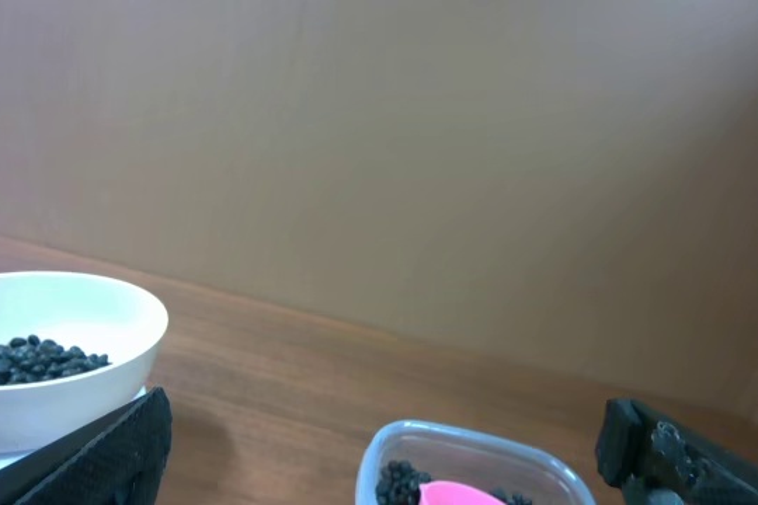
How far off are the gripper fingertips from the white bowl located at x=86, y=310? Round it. about 40 cm
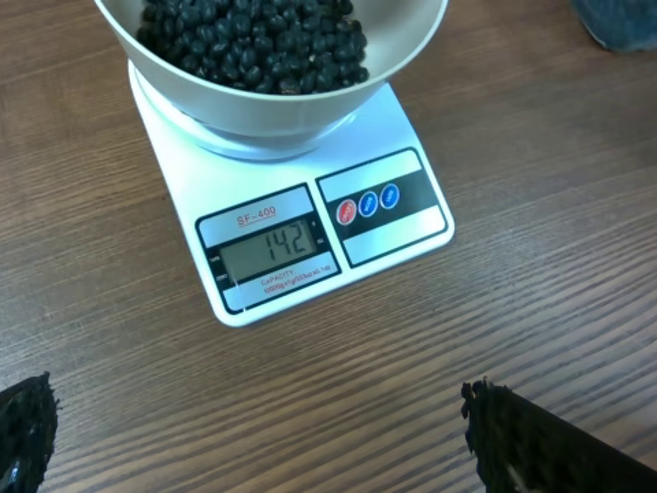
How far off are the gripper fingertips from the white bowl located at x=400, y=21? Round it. about 22 cm
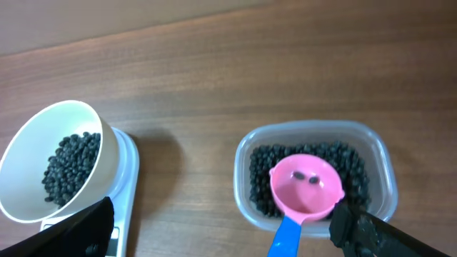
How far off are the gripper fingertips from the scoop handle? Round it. about 15 cm
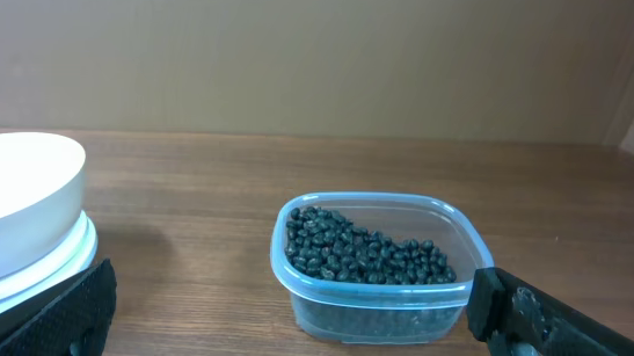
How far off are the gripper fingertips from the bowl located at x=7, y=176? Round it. about 39 cm
